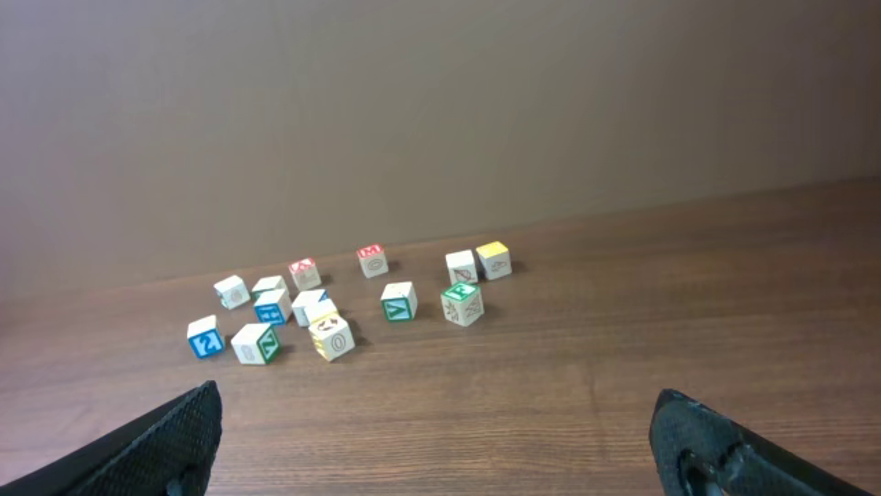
<question>Can the hand, opened 6 centimeters, get around the green-faced cube at <460, 298>?</question>
<answer>yes</answer>
<question>To pick up the pale cube at <255, 342>, how wide is it across, in centimetres?</question>
<answer>Something like 4.4 centimeters.</answer>
